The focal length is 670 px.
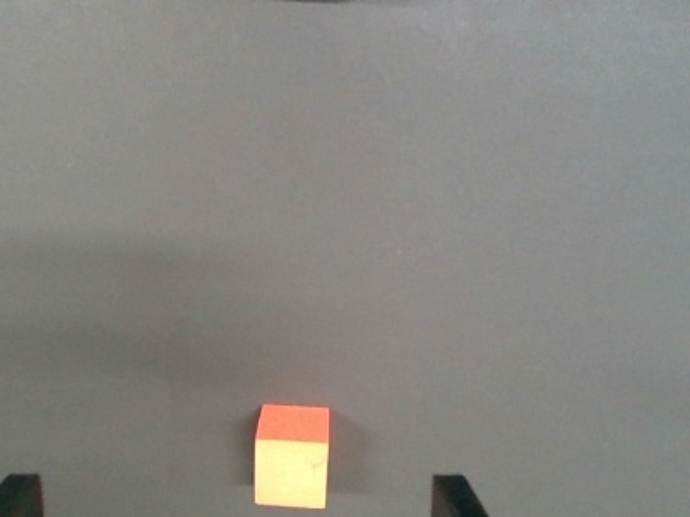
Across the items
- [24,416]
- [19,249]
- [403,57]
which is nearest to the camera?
[403,57]

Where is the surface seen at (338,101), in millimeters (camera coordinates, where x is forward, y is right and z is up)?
(521, -6, 122)

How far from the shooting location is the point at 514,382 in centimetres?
58.6

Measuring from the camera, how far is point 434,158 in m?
0.534

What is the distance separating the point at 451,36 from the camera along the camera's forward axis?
0.510 meters

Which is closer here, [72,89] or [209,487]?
[72,89]

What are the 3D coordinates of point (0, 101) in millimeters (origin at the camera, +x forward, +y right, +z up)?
(514, -282, 129)

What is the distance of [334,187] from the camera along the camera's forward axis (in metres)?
0.538

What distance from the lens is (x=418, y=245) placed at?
552 mm

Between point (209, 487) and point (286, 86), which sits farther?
point (209, 487)

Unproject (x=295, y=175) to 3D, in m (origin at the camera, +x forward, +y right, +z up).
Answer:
(0.535, -0.041, 0.067)

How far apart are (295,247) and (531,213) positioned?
0.626 ft

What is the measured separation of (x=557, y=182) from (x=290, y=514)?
1.243ft

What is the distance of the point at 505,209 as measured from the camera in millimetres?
546

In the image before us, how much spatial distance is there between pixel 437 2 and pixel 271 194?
192 mm

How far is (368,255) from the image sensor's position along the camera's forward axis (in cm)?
55.4

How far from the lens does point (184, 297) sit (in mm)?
561

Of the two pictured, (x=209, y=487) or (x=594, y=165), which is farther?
(x=209, y=487)

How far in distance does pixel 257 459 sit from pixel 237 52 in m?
0.326

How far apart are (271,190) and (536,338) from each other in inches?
9.99

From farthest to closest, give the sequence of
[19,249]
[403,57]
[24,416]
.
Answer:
1. [24,416]
2. [19,249]
3. [403,57]

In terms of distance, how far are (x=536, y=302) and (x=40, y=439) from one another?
0.465 m

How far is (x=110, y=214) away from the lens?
1.775ft
